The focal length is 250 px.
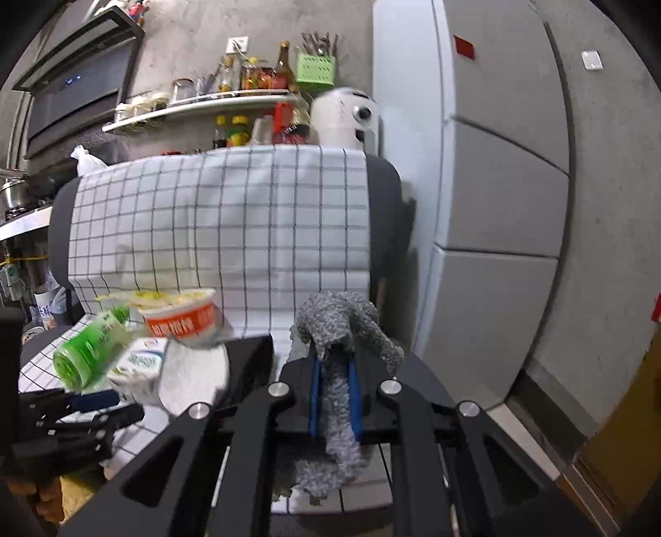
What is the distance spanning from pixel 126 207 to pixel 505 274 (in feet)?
2.80

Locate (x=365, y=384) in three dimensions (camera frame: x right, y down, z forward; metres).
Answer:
(0.012, 0.036, 0.080)

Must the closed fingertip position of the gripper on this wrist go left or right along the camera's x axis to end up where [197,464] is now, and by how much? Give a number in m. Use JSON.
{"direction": "left", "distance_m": 0.035}

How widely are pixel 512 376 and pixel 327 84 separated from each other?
1245mm

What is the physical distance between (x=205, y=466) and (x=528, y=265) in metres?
0.74

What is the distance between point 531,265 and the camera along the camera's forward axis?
0.53 metres

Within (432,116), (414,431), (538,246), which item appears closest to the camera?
(414,431)

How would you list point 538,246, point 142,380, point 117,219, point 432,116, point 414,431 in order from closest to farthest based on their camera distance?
1. point 414,431
2. point 142,380
3. point 117,219
4. point 432,116
5. point 538,246

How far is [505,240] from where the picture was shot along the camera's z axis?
0.48 meters

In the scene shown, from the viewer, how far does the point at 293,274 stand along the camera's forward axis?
1.501ft

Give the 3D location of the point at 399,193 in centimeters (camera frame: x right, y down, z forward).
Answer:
(13.8, -17.0, 47.5)

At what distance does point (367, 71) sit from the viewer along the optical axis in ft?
2.51

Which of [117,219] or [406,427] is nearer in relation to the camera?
[406,427]

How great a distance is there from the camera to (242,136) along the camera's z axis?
2.436 ft

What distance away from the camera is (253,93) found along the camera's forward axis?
0.66 metres

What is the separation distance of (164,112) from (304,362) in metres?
0.98

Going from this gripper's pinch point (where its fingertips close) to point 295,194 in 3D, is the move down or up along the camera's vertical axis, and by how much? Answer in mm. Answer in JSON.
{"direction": "up", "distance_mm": 191}

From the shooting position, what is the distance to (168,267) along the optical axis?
1.362ft

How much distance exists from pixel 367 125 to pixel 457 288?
1.726ft

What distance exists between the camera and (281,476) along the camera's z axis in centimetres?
7.8

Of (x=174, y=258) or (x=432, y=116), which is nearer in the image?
(x=174, y=258)

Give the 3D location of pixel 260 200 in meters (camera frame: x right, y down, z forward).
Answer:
(-0.126, -0.142, 0.435)

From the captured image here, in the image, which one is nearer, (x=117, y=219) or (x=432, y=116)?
(x=117, y=219)

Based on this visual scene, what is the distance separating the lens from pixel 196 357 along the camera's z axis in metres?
0.29

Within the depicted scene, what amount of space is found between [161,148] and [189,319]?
2.765ft

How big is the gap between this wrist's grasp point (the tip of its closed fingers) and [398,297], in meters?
0.57

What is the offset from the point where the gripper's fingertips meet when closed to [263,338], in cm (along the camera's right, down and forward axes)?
(-8.9, 4.3, 19.8)
